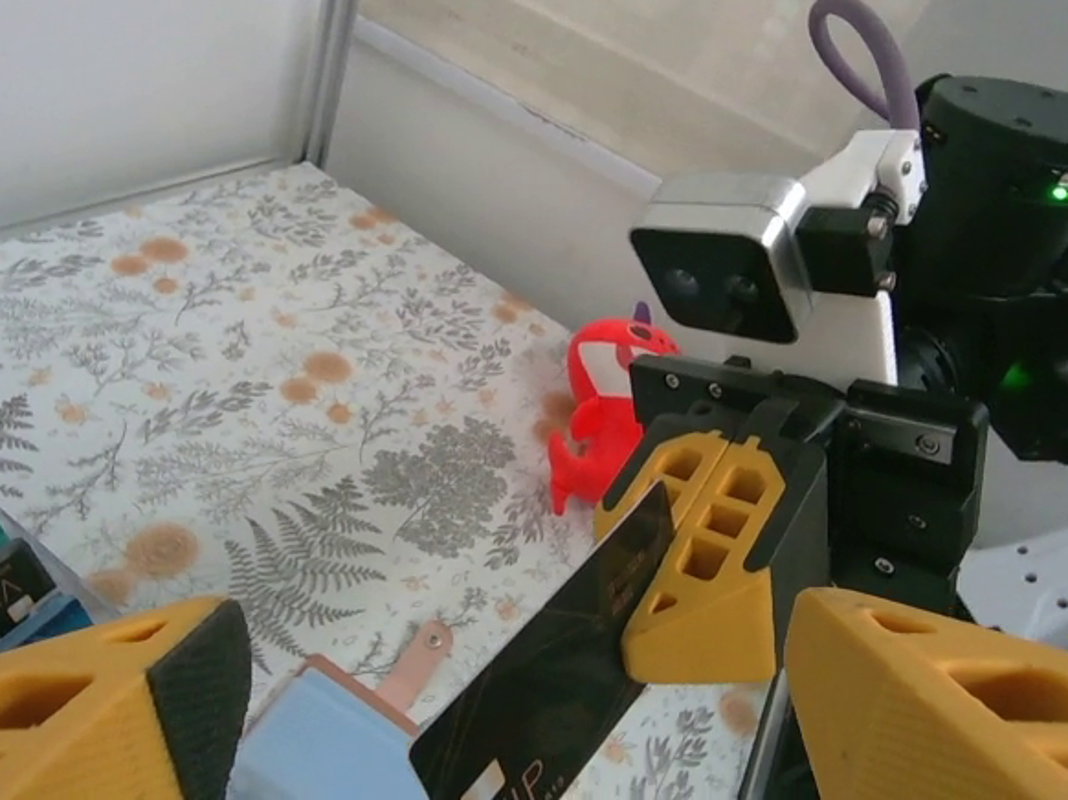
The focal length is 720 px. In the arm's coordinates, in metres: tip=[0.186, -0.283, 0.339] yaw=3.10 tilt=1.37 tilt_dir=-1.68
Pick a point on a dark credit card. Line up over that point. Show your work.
Dark credit card: at (555, 672)
Going straight down, the gripper lands: below the picture
Gap right in the picture: about 0.030 m
Gap up in the picture: about 0.031 m
Picture right, in the arm's axes = (cos(yaw), sin(yaw)) = (cos(3.10), sin(3.10)) = (-0.999, 0.042)
Picture up, in the arm's axes = (-sin(yaw), cos(yaw)) = (-0.042, -0.999)
Move = gap right * picture right + gap up * picture up = 0.030 * (-0.999, 0.042) + 0.031 * (-0.042, -0.999) = (-0.031, -0.030) m
New position = tip + move = (0.186, -0.283) + (-0.031, -0.030) = (0.155, -0.313) m
Distance to move = sqrt((-0.031)^2 + (-0.030)^2) = 0.043 m
Lined up before moving (within 0.02 m)? 0.043 >= 0.02, so no
